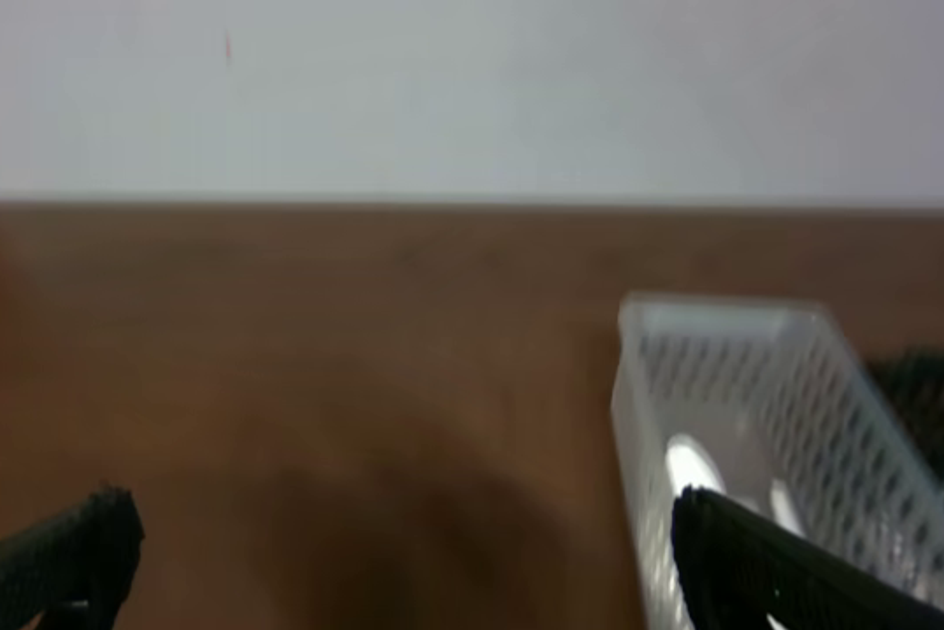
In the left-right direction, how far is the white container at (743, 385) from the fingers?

right: 24.2 centimetres

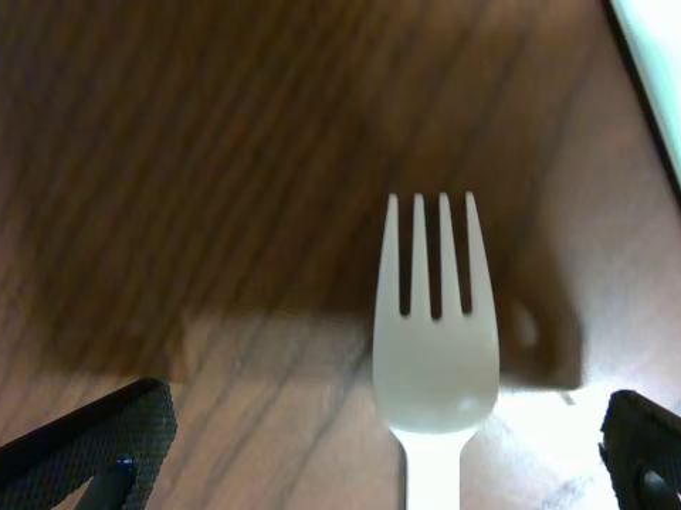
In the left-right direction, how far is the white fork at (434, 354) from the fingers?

right: 1.0 centimetres

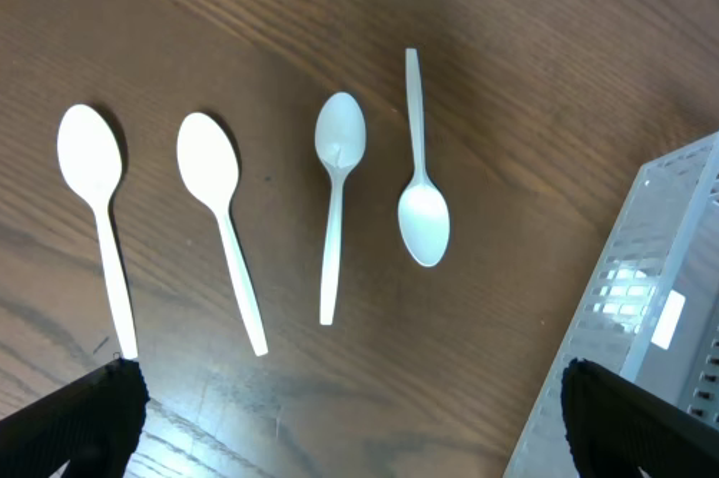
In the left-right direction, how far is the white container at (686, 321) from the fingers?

right: 26.6 centimetres

